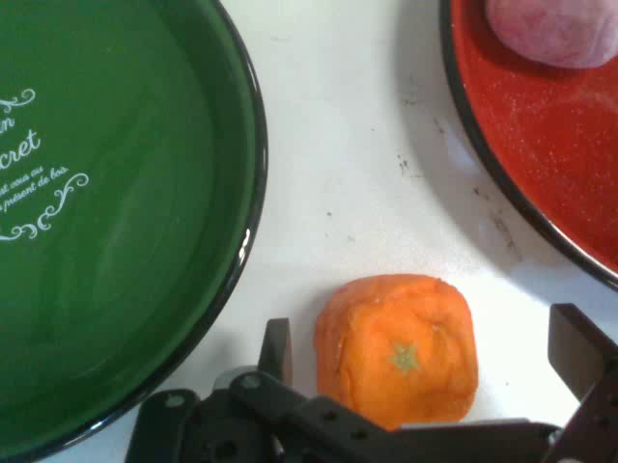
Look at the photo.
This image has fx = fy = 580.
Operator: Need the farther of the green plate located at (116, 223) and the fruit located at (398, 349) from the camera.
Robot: the green plate
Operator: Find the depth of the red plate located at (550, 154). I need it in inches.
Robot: 10.0 in
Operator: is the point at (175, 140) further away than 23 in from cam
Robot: no
